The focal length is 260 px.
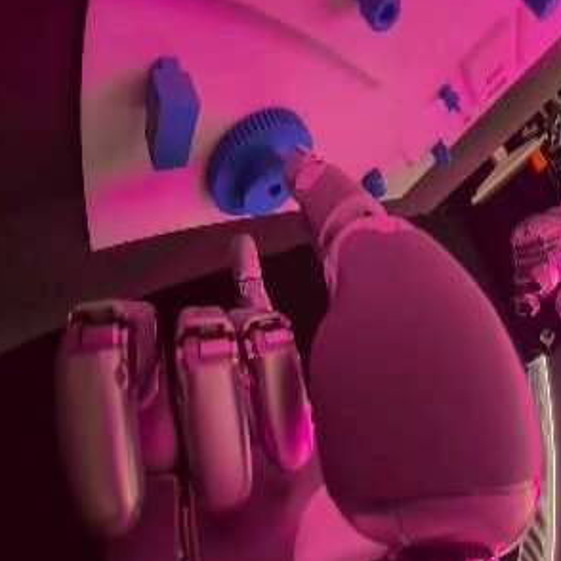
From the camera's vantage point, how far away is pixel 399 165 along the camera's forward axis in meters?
0.252

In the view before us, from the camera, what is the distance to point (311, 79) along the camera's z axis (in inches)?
4.34

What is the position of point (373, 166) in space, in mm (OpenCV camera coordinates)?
(86, -87, 226)

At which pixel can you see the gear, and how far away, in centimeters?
[260, 159], 12.0 centimeters

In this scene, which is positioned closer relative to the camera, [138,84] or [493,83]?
[138,84]

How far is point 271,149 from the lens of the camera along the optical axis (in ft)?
0.396

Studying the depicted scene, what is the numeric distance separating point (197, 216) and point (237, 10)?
103 mm

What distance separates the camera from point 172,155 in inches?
3.01

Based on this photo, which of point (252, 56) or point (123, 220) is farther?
point (123, 220)

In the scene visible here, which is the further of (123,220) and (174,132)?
(123,220)

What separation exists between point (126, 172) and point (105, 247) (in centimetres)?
4.7

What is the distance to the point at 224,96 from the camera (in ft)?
0.320

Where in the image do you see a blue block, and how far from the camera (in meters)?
(172,111), 0.065 meters

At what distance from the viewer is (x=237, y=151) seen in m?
0.114

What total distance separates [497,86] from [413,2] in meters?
0.197

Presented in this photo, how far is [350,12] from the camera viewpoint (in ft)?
0.239

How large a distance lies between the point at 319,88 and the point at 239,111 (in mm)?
43

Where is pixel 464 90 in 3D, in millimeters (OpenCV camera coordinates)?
(164, -143, 173)

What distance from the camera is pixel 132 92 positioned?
75 millimetres
